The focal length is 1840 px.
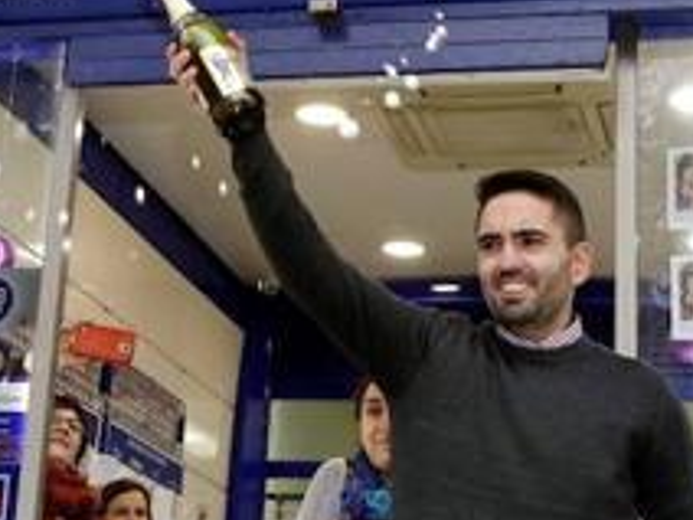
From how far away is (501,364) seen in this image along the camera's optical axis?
244cm

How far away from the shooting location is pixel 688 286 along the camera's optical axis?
12.1 ft

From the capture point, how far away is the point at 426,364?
246 cm

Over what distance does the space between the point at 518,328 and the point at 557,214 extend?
16 cm

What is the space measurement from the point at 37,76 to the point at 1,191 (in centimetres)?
27

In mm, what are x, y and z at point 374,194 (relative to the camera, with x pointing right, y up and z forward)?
(100, 235, 6623)

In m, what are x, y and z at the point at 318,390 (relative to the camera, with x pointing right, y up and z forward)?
(-0.11, -0.54, 7.71)

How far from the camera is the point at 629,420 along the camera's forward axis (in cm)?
240

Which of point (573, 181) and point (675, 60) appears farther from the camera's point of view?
point (573, 181)

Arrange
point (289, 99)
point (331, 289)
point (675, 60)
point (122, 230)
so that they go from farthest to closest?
point (122, 230) > point (289, 99) > point (675, 60) > point (331, 289)

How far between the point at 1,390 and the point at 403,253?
11.3 ft

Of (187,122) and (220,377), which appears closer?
(187,122)

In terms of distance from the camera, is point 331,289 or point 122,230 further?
point 122,230

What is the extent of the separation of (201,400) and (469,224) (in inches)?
49.4

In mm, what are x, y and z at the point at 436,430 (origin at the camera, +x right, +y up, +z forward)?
(116, -219, 2401)

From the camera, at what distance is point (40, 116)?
13.5 ft

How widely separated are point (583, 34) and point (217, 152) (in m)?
2.67

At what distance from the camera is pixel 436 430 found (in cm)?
240

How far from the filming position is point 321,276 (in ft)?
7.72

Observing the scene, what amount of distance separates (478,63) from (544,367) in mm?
1484

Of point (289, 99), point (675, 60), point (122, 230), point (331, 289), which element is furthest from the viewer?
point (122, 230)

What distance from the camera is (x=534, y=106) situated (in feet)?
17.6

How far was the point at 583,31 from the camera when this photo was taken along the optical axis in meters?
3.77
